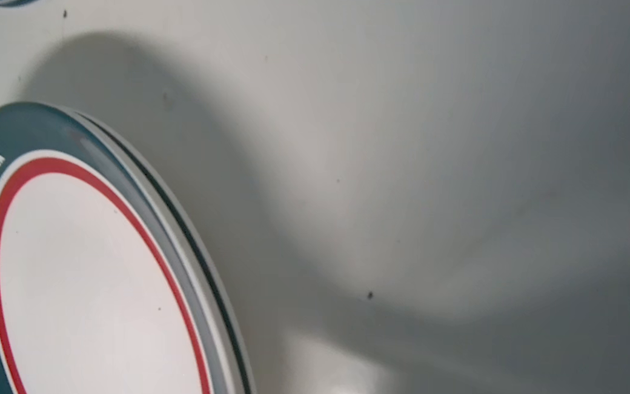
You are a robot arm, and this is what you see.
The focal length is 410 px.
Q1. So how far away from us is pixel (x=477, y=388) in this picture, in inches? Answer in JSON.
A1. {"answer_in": 3.6}

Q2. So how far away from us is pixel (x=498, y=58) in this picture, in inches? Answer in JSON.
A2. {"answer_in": 3.2}

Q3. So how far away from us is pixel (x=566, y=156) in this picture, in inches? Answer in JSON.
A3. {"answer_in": 3.1}

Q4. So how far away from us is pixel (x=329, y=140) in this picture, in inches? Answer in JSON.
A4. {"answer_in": 3.8}

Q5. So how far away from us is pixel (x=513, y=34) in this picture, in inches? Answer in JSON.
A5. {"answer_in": 3.2}

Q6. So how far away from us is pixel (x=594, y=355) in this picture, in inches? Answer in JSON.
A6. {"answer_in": 3.2}

